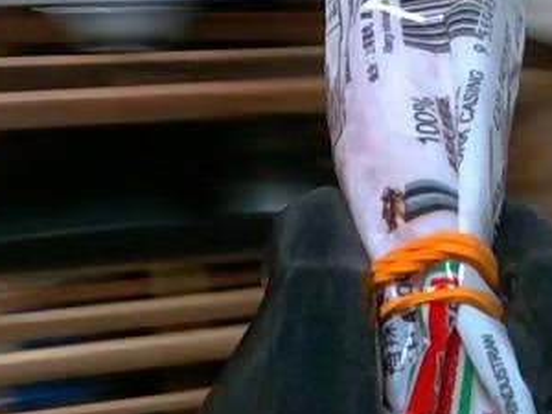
how far away is the spot at pixel (102, 23) from the camera in this shot

38.3 cm.

Give the depth of the spot at pixel (471, 131) relative to the camera.

8.3 cm.

Give the depth of the spot at pixel (422, 218) relative to the camera.

7.7 cm.

what's the real distance the spot at pixel (422, 218) to the spot at pixel (402, 115)

1.5 cm.

Let me know the depth of the spot at pixel (52, 83).

37.9 cm.

